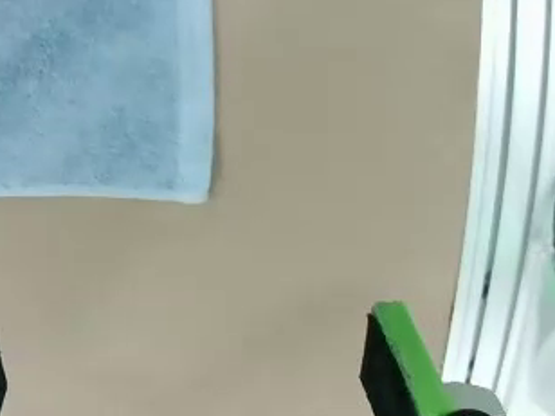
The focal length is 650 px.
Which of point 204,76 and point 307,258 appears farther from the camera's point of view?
point 307,258

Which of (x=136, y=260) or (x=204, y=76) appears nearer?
(x=204, y=76)

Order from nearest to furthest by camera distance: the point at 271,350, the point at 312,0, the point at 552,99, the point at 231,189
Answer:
the point at 312,0 → the point at 231,189 → the point at 271,350 → the point at 552,99

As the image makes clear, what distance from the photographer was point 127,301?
1.228ft

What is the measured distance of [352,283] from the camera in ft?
1.24

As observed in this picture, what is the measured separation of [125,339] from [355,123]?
0.613ft

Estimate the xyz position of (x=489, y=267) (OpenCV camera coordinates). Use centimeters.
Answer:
(18.2, 5.3, 54.2)

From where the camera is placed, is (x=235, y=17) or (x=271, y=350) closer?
(x=235, y=17)

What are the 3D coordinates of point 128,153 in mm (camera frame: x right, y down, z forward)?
(-79, -28, 340)

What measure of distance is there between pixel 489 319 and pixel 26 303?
39.3cm

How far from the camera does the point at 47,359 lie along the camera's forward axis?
388 mm

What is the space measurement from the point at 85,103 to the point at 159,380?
18.0cm

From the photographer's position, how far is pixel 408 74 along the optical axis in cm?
33.3

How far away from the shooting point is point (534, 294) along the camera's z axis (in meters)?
0.56

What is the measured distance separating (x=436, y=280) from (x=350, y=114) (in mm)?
115

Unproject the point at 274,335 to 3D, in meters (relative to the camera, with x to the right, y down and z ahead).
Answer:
(-0.001, 0.077, 0.388)

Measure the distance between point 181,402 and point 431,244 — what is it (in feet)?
0.60

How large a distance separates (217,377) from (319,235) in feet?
0.37

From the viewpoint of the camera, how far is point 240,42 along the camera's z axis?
323 mm

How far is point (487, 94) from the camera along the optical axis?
484 millimetres

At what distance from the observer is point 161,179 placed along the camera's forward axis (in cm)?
34.6

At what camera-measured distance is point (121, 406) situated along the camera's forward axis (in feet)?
1.32

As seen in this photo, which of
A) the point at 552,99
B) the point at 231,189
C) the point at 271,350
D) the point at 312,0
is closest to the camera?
the point at 312,0
